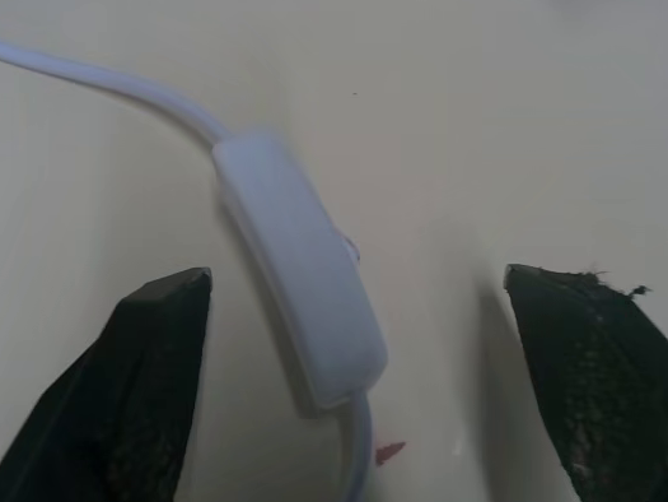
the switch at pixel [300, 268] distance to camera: 4 inches.
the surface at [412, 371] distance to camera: 4 inches.
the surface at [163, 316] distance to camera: 3 inches.
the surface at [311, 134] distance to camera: 5 inches.
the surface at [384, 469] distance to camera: 4 inches.
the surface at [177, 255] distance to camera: 5 inches.
